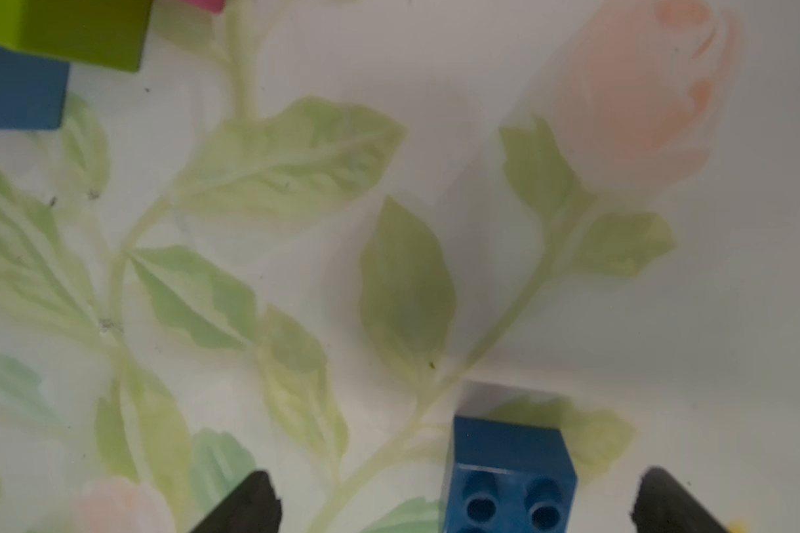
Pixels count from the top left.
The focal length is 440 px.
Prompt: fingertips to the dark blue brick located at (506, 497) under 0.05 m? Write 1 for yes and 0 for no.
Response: 1

